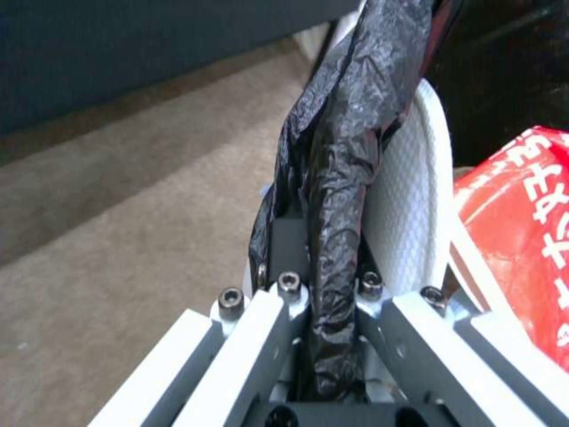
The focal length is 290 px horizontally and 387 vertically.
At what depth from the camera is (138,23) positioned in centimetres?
31.0

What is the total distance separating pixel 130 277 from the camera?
448 millimetres

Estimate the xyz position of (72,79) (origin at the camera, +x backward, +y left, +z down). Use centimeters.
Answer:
(-29.0, 21.3, -9.9)

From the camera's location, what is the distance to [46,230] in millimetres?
432

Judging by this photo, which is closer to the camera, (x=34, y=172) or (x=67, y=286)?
(x=67, y=286)

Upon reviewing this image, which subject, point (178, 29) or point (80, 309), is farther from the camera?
point (80, 309)

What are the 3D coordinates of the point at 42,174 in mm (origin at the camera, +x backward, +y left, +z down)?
(-462, 387, -44)

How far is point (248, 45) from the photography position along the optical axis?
46.4 centimetres

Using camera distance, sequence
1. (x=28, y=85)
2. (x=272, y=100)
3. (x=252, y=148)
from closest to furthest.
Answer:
1. (x=28, y=85)
2. (x=252, y=148)
3. (x=272, y=100)

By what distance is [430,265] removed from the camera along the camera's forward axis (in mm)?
111

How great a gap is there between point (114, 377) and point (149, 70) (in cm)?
30.7

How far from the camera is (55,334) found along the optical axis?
385mm

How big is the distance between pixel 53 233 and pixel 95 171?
10.2 cm

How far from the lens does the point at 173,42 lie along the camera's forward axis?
1.172 ft

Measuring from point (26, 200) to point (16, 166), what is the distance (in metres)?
0.052

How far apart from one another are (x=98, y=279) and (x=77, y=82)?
231mm

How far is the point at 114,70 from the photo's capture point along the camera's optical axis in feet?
1.047

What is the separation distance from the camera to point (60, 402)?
35.8cm

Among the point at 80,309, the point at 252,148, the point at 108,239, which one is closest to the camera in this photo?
the point at 80,309

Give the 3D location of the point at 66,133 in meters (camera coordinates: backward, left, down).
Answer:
(-0.505, 0.381, -0.102)

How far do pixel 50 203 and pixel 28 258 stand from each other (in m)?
0.073

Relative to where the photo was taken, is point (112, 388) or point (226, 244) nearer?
point (112, 388)

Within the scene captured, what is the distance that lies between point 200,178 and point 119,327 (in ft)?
0.792
